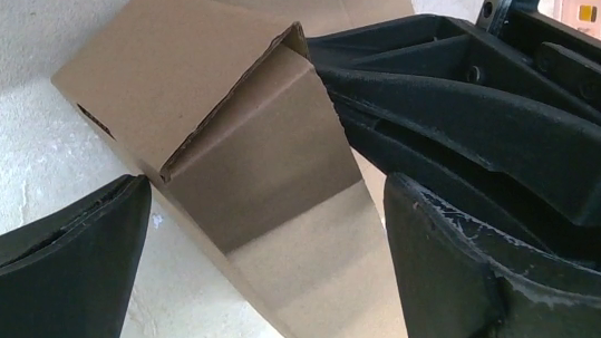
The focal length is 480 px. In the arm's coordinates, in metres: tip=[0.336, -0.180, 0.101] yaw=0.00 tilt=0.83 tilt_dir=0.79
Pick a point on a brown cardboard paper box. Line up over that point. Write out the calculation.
Brown cardboard paper box: at (193, 85)
Spot straight below the gripper: (265, 184)
Gap right in the image ≈ -0.021 m
Gap up in the image ≈ 0.034 m
Image right, in the arm's axes = (cos(yaw), sin(yaw)) = (cos(0.00), sin(0.00)) = (1.000, 0.000)
Image up, in the arm's axes = (-sin(yaw), cos(yaw)) = (0.000, 1.000)
Move = gap right × image right + gap up × image up = -0.021 × (1.000, 0.000) + 0.034 × (0.000, 1.000) = (-0.021, 0.034) m
Goal = tip + move = (0.336, -0.180) + (-0.021, 0.034) = (0.315, -0.146) m
Distance to move = √((-0.021)² + 0.034²) = 0.040 m
Lined up already (within 0.02 m)? 0.040 ≥ 0.02, so no
